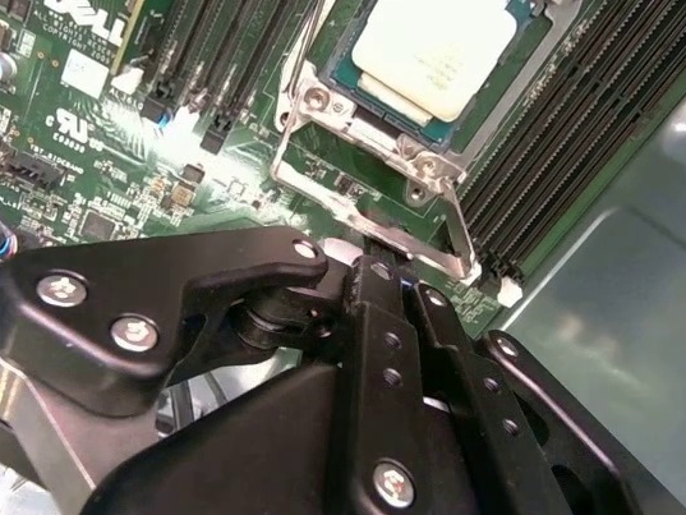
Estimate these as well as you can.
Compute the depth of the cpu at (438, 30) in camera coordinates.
About 16.3 cm
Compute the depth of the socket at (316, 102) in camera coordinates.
About 17.4 cm
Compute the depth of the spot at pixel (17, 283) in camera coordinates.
About 6.6 cm
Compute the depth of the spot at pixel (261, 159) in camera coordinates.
About 18.8 cm
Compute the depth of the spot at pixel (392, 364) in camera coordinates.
About 8.6 cm
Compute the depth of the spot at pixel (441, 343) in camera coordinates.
About 10.7 cm
